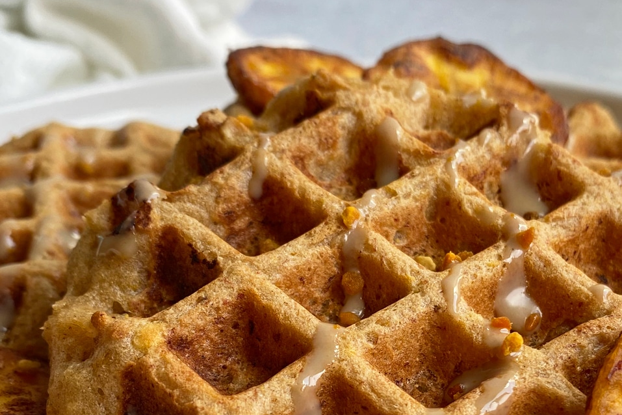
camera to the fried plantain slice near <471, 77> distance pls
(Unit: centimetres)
28 centimetres
